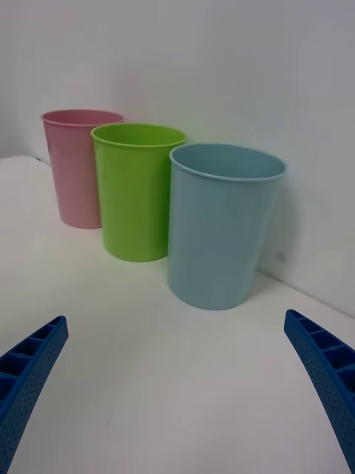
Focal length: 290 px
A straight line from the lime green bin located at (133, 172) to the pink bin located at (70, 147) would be 6.8 inches long.
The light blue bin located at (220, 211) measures 5.4 inches across.
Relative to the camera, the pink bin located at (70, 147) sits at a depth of 21.3 inches.
